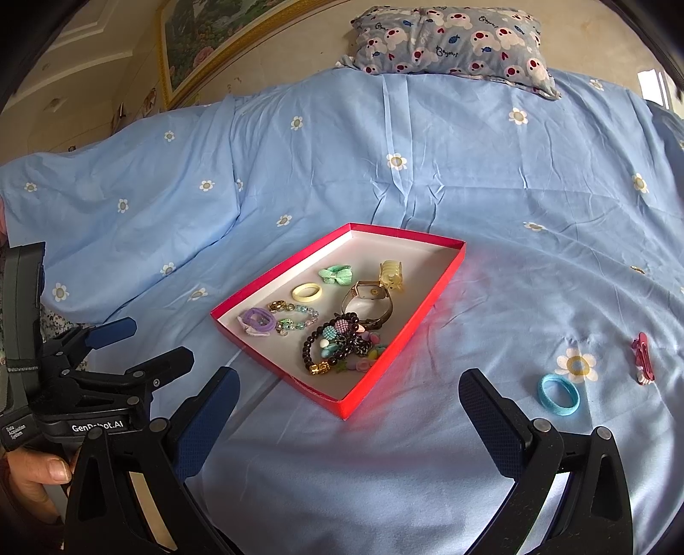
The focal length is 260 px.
how far apart point (321, 183) and the red tray at pixel (405, 334)
about 522 mm
how far is it point (471, 378) to the bedspread at pixel (491, 192)
about 500 mm
distance camera point (417, 388)
about 190 mm
Any idea how far point (401, 373) is from point (399, 297)?
about 111 mm
Which sits in front relative to the camera, the bedspread at pixel (491, 192) or the red tray at pixel (405, 334)?
the red tray
Say how much deeper point (399, 297) sits than point (401, 373).
about 91 mm
